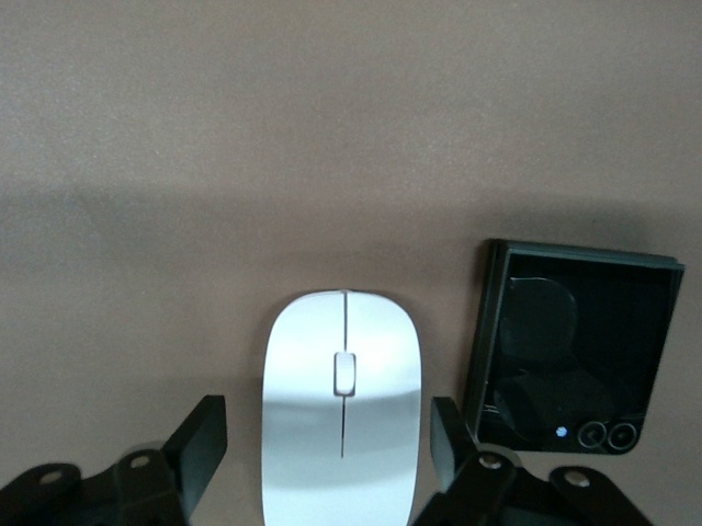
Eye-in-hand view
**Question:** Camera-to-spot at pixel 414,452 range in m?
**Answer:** 0.154m

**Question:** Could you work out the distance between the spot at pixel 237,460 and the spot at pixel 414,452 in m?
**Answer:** 0.072m

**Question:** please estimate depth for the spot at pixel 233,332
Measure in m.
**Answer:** 0.162m

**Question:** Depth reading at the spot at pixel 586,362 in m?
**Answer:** 0.166m

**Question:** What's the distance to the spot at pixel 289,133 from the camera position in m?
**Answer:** 0.151m

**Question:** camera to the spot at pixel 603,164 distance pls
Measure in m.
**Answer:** 0.164m

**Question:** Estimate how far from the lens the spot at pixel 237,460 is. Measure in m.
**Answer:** 0.171m

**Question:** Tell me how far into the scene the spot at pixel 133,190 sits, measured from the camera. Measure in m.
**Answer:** 0.150m

